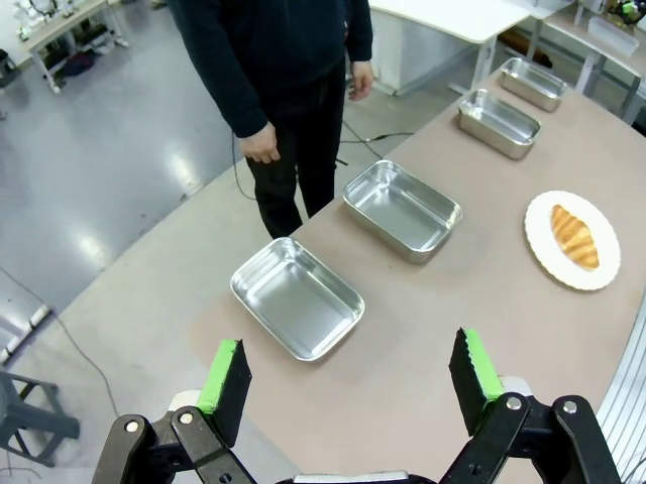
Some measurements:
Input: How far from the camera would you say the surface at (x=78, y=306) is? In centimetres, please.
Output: 155.3cm
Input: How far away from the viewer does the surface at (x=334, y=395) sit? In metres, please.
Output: 0.489m
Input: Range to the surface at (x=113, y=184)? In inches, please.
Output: 78.5in
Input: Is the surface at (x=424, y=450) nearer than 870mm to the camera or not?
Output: yes
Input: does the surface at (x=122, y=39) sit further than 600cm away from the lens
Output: no
